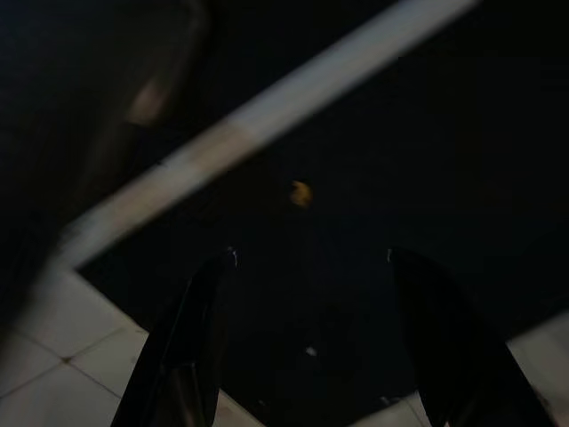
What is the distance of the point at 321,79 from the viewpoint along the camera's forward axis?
1.355 feet

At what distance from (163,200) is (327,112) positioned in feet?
0.737

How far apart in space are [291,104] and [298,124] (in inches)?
0.99

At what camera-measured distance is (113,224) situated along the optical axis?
0.438 m

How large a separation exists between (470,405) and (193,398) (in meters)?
0.053

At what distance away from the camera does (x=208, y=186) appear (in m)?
0.438

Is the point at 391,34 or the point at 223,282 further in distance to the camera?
the point at 391,34

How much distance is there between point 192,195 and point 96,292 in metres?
0.180

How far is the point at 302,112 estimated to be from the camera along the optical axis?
42.3 cm

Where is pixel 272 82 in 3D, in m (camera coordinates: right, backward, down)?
(-0.014, -0.406, -0.143)

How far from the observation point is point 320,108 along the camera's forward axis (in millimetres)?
425

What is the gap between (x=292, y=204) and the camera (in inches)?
17.90

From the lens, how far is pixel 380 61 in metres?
0.417

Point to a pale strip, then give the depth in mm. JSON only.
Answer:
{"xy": [258, 134], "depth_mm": 425}

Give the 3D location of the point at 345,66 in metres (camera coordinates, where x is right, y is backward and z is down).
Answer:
(0.069, -0.412, -0.164)

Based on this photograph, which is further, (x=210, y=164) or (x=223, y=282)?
(x=210, y=164)

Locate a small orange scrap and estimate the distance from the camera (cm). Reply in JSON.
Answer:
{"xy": [301, 192], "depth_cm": 45.2}

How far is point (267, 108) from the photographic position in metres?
0.417
